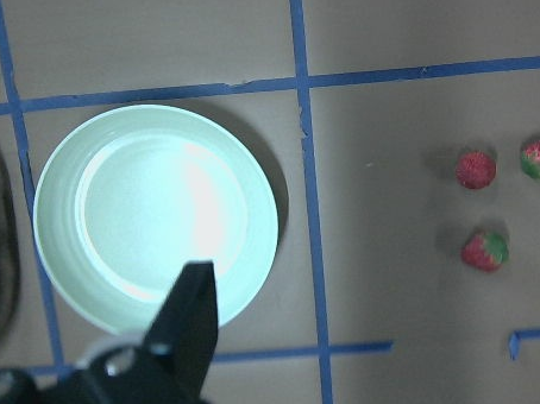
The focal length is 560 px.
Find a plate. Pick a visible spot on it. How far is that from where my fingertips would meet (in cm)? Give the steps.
Where the fingertips would meet: at (381, 273), depth: about 15.9 cm
Plate: at (150, 188), depth: about 46.5 cm
Forward = object depth - fingertip depth = 46.5 - 15.9 = 30.6 cm
Right of the fingertips: about -17.1 cm
Down from the fingertips: about 0.3 cm
Total distance = sqrt(forward^2 + right^2 + down^2) = sqrt(30.6^2 + (-17.1)^2 + 0.3^2) = 35.1 cm
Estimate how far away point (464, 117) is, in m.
0.46
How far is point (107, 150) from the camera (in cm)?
45.5
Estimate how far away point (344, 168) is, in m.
0.47
